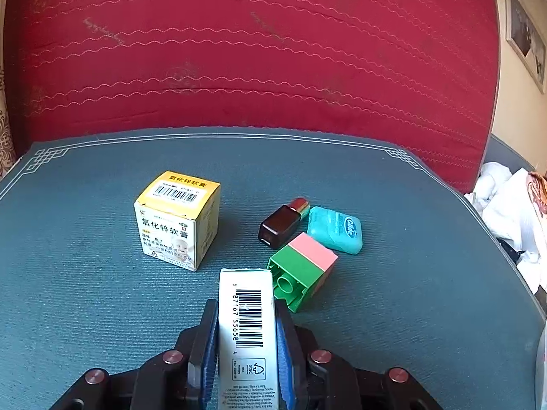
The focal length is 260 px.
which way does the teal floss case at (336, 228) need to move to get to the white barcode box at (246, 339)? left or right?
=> left
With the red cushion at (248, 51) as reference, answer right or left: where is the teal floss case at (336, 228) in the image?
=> right
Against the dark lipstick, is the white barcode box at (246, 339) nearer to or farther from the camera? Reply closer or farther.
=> closer
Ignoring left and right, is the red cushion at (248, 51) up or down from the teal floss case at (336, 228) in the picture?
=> up
